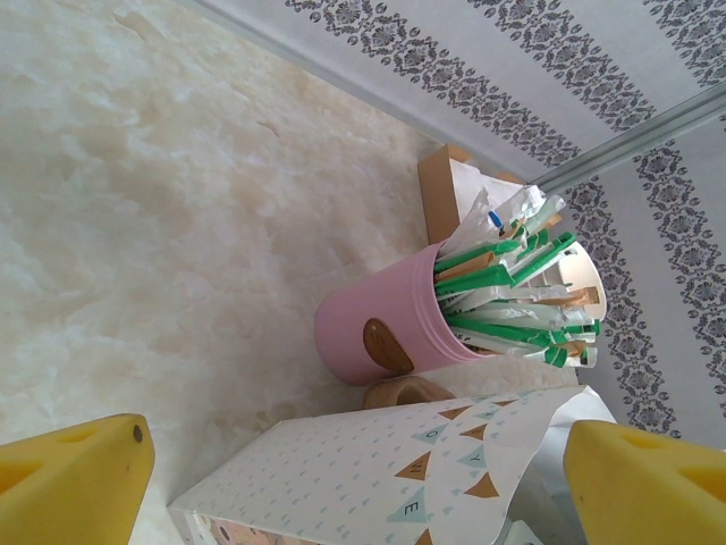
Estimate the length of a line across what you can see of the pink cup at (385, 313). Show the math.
True span: about 9.2 cm
Endpoints: (370, 276), (409, 373)
Span in pixels = sqrt((409 - 370)^2 + (373 - 276)^2) = 105 px
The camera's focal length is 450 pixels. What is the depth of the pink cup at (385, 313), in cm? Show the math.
Depth = focal length * true span / span in pixels = 450 * 9.2 / 105 = 39.4 cm
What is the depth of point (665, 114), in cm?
76.6
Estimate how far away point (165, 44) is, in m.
0.442
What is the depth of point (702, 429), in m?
0.680
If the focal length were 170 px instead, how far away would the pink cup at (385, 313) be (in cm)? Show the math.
Depth = focal length * true span / span in pixels = 170 * 9.2 / 105 = 14.9 cm
